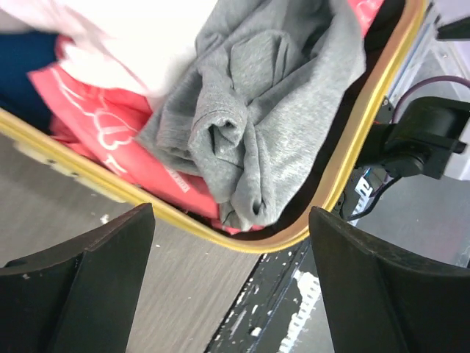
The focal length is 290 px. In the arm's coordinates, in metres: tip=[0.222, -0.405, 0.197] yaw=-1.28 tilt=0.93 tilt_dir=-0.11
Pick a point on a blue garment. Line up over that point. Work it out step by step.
Blue garment: at (28, 51)
Spot straight below the gripper: (183, 194)
Offset right in the image: about -0.096 m
Offset up in the image: about 0.090 m
Image right, in the arm's axes = (cos(yaw), sin(yaw)) = (cos(-1.28), sin(-1.28)) = (0.287, -0.958)
Image up, in the arm's axes = (-sin(yaw), cos(yaw)) = (0.958, 0.287)
Move = offset right * image right + offset up * image up = -0.096 * (0.287, -0.958) + 0.090 * (0.958, 0.287) = (0.059, 0.118) m
Goal = tip + move = (0.222, -0.405) + (0.059, 0.118) = (0.281, -0.287) m
Length of the move = sqrt(0.059^2 + 0.118^2) = 0.132 m
Already lined up (within 0.02 m)? 0.132 >= 0.02, so no
